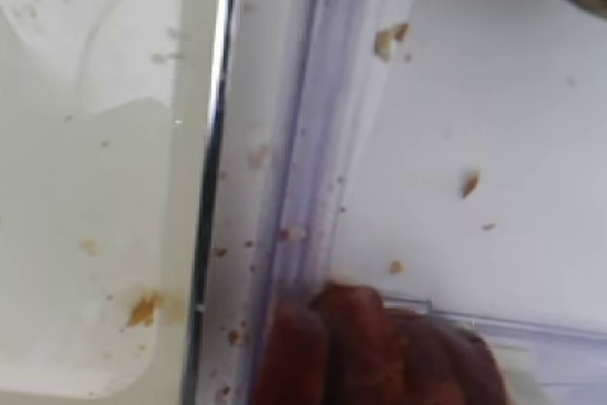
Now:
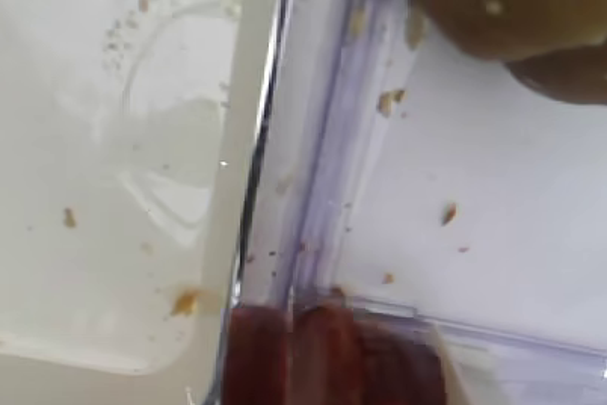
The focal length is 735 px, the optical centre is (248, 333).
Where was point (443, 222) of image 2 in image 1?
[462, 194]
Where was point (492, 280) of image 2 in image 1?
[527, 263]
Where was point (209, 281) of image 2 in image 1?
[169, 283]
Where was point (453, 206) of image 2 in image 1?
[475, 173]
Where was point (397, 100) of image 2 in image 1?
[399, 39]
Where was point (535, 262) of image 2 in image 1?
[580, 237]
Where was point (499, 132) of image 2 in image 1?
[532, 72]
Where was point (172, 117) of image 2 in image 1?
[106, 75]
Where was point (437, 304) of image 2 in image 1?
[457, 296]
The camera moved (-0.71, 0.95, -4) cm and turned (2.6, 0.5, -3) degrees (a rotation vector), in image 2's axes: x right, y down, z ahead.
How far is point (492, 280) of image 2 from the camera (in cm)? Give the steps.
In image 1: (527, 263)
Lens distortion: small
Without the rotation = (527, 263) rotated by (-2.6, -0.5, 3) degrees = (521, 311)
Disparity in y = 311 - 280 = 31 px
Pixels from centre = 311 - 333 = -22 px
Depth = (focal length * move down - pixels from centre * move ahead) / disparity = (735 * 0.95 - (-22) * (-4)) / 31 = (698.25 - 88) / 31 = 610.25 / 31 = 19.7 cm
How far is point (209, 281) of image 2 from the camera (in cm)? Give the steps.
In image 1: (169, 283)
Lens distortion: small
Without the rotation = (169, 283) rotated by (-2.6, -0.5, 3) degrees = (165, 312)
Disparity in x = 165 - 209 = -44 px
Pixels from centre = 165 - 248 = -83 px
Depth = (focal length * move right - pixels from centre * move ahead) / disparity = (735 * (-0.71) - (-83) * (-4)) / (-44) = (-521.85 - 332) / (-44) = -853.85 / (-44) = 19.4 cm
